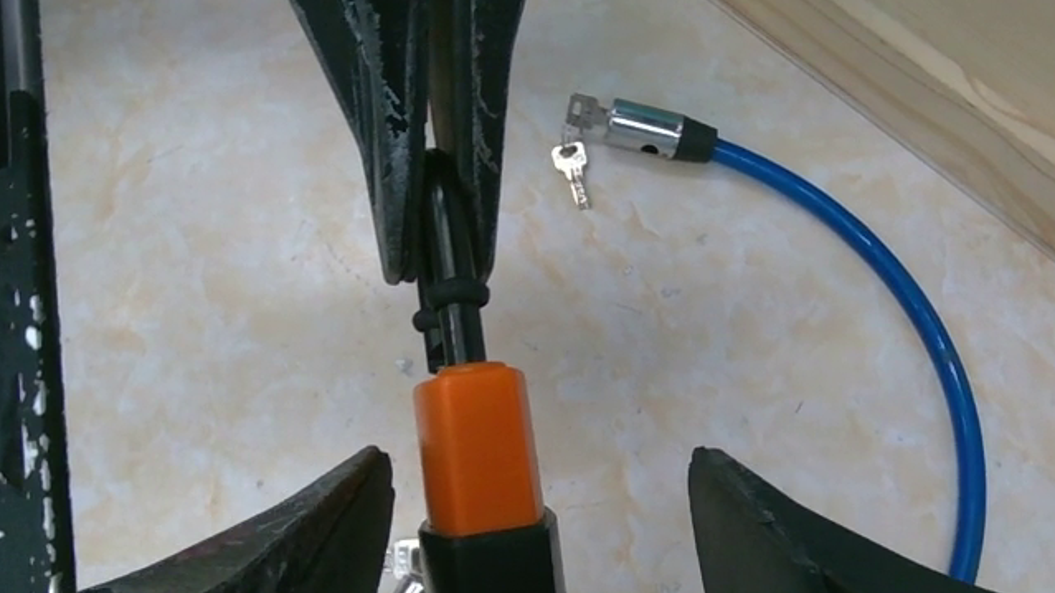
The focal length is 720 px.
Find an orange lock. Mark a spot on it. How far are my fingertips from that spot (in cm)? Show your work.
Where the fingertips would meet: pixel (546, 463), depth ≈ 14.9 cm
Orange lock: pixel (469, 402), depth ≈ 12.3 cm
Forward = object depth - fingertip depth = 12.3 - 14.9 = -2.6 cm
Right of the fingertips ≈ -1.2 cm
Down from the fingertips ≈ -1.4 cm
Straight-line distance = √(forward² + right² + down²) = √((-2.6)² + (-1.2)² + (-1.4)²) = 3.2 cm
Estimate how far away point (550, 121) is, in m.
0.41
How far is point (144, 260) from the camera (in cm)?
37.0
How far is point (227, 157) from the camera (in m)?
0.39
